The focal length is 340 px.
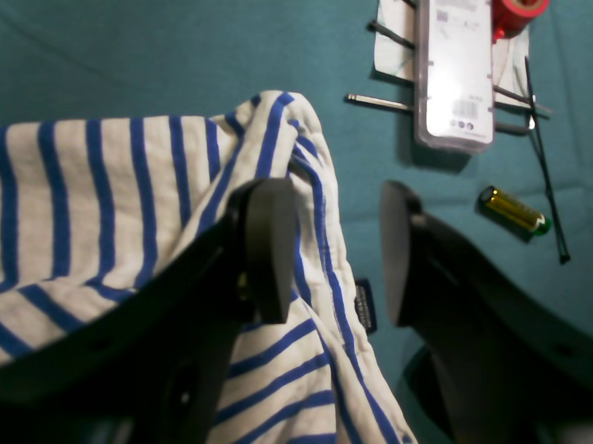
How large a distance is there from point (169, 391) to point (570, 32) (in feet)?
1.156

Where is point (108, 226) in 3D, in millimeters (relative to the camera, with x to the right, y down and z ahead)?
(-90, 2, 174)

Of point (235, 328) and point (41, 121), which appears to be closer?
point (235, 328)

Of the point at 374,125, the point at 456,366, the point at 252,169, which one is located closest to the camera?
the point at 456,366

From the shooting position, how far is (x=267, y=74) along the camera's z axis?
20.0cm

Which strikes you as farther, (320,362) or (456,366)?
(320,362)

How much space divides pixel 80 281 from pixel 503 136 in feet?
0.867

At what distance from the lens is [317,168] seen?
7.13 inches

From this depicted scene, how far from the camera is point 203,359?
8.0cm

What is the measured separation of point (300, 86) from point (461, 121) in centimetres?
9.9

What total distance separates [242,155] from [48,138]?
3.59 inches

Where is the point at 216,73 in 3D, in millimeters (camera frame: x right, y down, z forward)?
(-44, -83, 195)

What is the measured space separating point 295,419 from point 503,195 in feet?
0.589

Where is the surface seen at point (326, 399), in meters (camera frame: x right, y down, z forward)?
(0.015, 0.087, 0.165)

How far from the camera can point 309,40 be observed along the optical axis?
0.679 ft

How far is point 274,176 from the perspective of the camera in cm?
14.9

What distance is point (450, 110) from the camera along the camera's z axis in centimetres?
19.3

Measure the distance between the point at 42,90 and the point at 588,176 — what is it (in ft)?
1.151

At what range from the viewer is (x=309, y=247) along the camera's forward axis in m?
0.183

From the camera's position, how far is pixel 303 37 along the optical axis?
0.678 ft

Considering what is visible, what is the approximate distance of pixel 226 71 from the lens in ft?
0.643

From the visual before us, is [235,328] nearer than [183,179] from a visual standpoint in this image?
Yes

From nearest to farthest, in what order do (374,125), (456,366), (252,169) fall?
(456,366)
(252,169)
(374,125)
